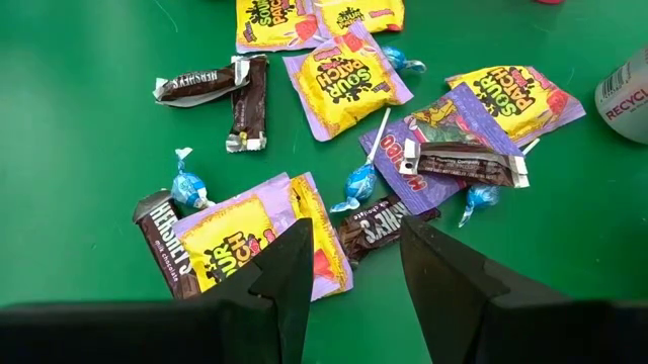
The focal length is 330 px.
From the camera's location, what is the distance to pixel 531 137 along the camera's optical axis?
242 mm

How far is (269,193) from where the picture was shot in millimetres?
213

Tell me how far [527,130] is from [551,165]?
0.098ft

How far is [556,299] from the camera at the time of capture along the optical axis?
0.058m

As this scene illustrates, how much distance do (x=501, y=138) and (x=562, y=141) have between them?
52mm

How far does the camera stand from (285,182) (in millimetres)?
214

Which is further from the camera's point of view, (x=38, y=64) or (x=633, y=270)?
(x=38, y=64)

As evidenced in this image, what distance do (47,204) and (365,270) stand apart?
0.752 ft

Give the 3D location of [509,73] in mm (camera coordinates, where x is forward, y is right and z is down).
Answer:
(247, 141, -80)

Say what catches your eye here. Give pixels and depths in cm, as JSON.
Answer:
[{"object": "brown bar", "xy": [377, 228], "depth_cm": 20.2}]

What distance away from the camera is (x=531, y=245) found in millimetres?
216

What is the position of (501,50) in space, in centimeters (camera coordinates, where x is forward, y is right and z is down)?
(27.7, 15.2, -11.0)

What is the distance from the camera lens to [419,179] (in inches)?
8.73

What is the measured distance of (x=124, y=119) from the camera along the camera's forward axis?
10.25 inches

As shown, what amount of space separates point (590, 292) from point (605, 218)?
53 millimetres

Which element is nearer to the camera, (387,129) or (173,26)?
(387,129)

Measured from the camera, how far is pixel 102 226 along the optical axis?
0.228 meters

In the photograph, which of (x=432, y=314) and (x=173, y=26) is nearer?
(x=432, y=314)
